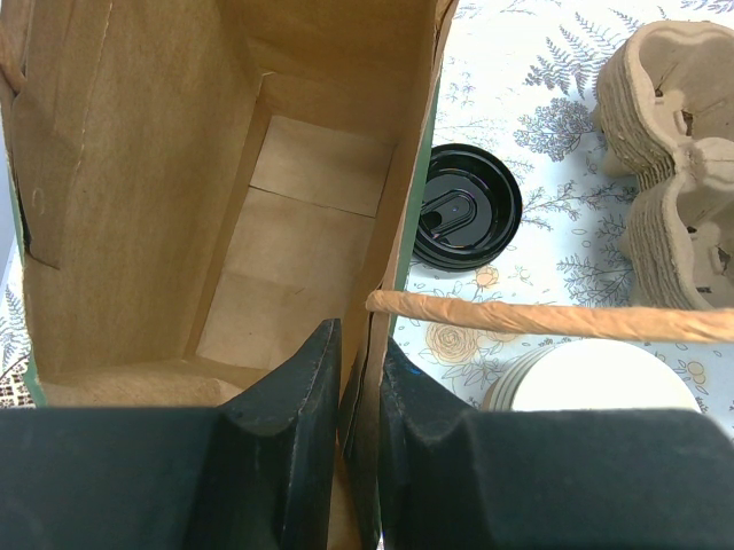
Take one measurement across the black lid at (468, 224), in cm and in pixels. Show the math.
Actual size ≈ 9.1 cm
Opposite edges: (460, 270), (482, 149)
Size in pixels = √((482 - 460)² + (270 - 149)²) = 123 px
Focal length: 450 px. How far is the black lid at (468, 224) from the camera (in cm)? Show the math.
Depth = focal length · actual size / size in pixels = 450 · 9.1 / 123 = 33.3 cm
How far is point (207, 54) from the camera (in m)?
0.216
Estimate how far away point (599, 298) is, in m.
0.344
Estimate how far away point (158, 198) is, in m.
0.207
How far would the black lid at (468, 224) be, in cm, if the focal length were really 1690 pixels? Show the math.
Depth = focal length · actual size / size in pixels = 1690 · 9.1 / 123 = 125.0 cm
